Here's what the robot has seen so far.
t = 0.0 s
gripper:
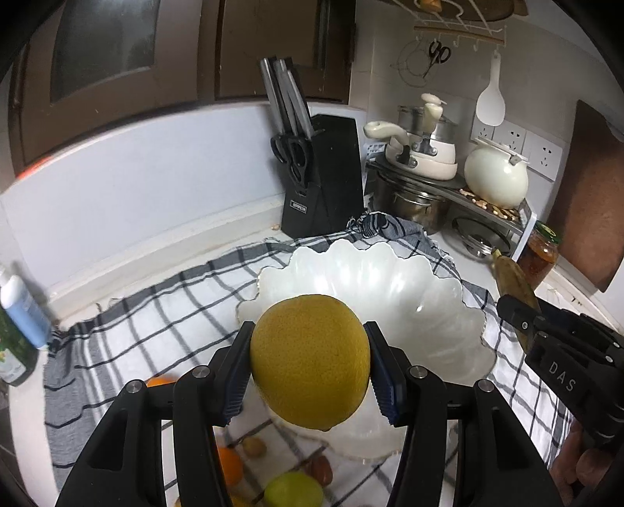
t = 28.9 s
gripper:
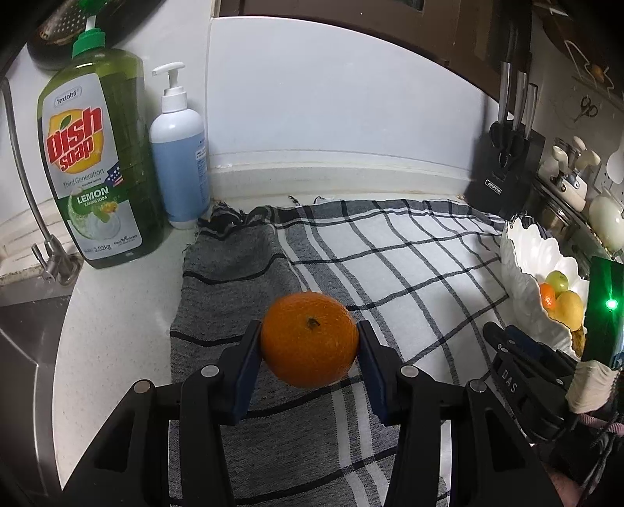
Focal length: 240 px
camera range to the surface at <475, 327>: 8.0 inches.
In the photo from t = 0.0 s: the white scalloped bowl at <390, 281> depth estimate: 13.2 inches.
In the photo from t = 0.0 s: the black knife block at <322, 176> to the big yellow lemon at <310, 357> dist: 13.2 inches.
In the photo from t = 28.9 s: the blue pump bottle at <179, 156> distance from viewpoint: 7.4 inches.
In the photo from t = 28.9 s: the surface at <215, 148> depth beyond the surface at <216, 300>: 2.9 inches.
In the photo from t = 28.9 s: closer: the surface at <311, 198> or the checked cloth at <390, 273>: The checked cloth at <390, 273>.
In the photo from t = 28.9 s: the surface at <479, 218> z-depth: 14.6 inches.
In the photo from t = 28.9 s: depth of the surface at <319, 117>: 10.9 inches.
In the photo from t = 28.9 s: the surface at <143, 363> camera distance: 5.7 inches.
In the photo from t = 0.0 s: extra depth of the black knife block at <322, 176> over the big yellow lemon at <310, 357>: 11.2 inches.
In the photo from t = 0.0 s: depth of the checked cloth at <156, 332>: 10.7 inches.
